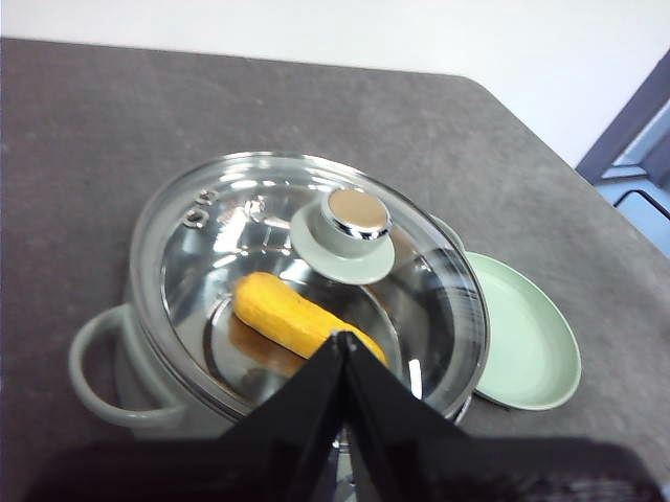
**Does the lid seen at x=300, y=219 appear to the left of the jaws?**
yes

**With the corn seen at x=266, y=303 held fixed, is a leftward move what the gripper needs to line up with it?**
yes

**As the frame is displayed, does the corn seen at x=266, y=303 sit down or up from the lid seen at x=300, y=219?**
down

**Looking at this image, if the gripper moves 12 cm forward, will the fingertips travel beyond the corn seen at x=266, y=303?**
no

